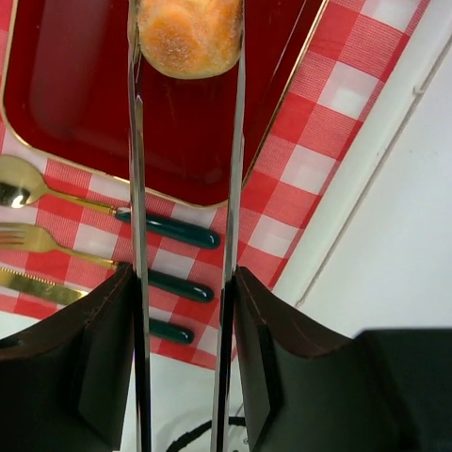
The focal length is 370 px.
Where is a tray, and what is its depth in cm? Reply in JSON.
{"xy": [66, 94], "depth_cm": 24.2}
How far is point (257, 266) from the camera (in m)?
0.301
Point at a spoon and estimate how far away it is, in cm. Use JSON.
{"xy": [5, 181], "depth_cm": 26.4}
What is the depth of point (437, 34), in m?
0.240
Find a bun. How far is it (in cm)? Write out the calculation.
Position in the image: (188, 38)
Endpoints: (138, 40), (239, 40)
Apparent size = 239 - 138 = 101 px
True size ≈ 4.7 cm
Depth = focal length × true size / apparent size = 370 × 4.7 / 101 = 17.2 cm
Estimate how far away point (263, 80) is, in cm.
24.2
